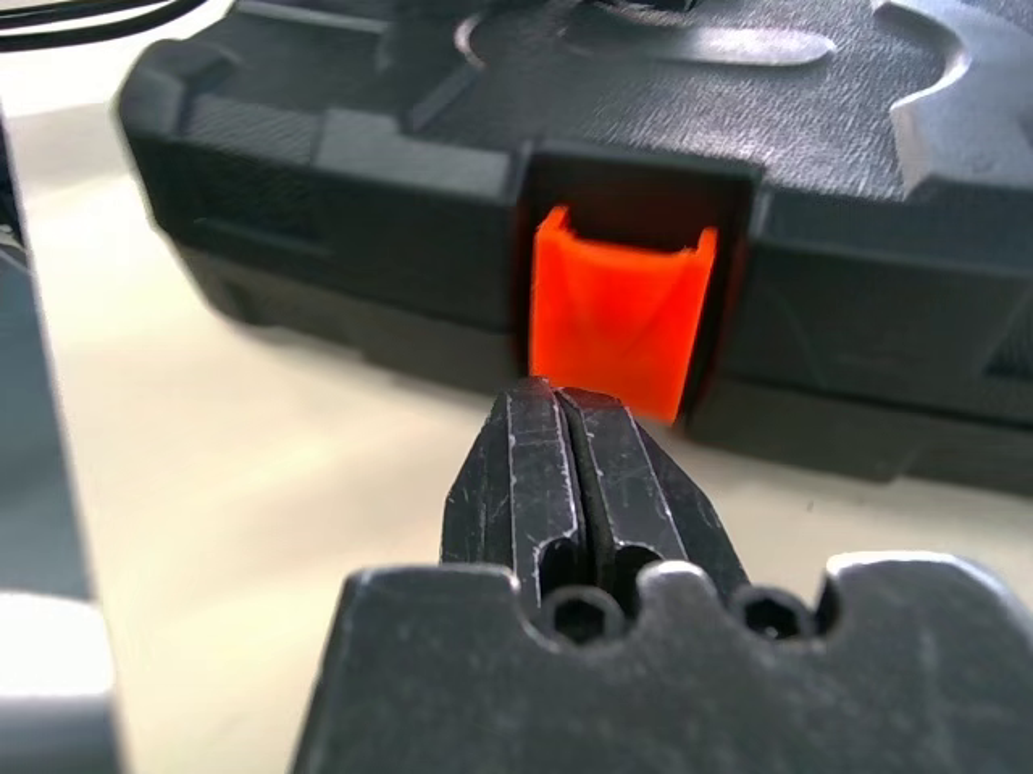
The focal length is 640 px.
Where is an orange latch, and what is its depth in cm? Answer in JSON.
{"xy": [622, 316], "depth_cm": 10.8}
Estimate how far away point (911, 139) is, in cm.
10.1
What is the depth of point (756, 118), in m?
0.112
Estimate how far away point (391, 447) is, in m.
0.146
